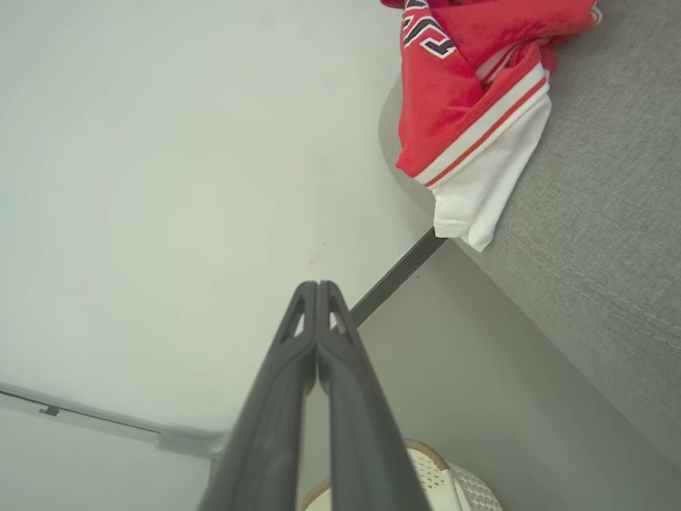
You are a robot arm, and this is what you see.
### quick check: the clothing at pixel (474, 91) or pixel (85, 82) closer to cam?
It looks like the clothing at pixel (474, 91) is nearer.

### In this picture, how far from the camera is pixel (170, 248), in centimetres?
It's 64.3cm away.

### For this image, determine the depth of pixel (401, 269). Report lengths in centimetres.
I'd estimate 77.4cm.

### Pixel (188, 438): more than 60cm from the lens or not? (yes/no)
Yes

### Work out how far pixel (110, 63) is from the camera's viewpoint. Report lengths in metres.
Pixel (110, 63) sits about 0.479m away.

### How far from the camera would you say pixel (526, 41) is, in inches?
Around 8.5in.

